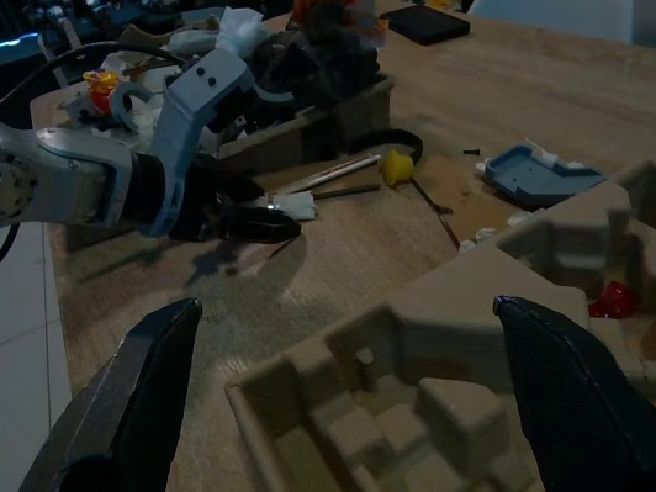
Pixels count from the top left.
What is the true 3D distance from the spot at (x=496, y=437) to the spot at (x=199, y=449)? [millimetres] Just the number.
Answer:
138
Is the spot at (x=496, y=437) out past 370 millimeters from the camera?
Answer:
Nope
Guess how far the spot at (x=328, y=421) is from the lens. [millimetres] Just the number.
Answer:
227
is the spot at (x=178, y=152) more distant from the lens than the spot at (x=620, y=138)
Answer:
Nope
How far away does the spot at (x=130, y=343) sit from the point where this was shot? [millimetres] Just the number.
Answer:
84
